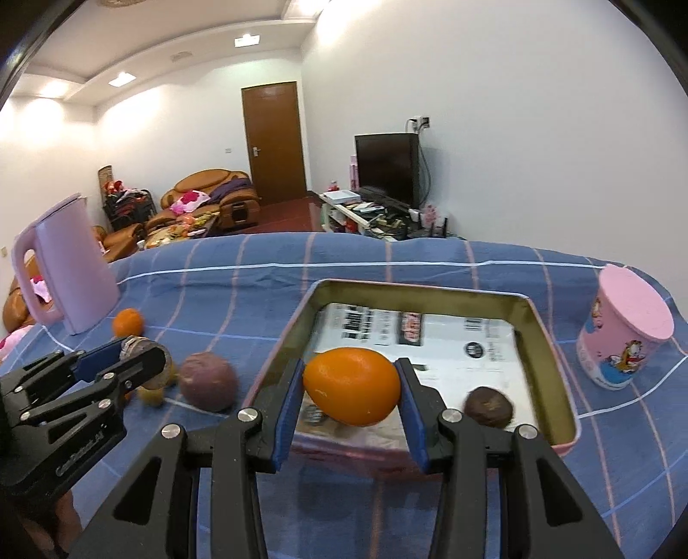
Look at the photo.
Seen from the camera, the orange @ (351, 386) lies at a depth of 0.094 m.
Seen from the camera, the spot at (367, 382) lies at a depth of 0.094 m.
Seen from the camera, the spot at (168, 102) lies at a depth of 2.469 m.
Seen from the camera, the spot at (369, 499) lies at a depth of 0.123 m.
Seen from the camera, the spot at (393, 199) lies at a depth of 1.582 m.
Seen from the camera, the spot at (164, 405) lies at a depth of 0.180 m.
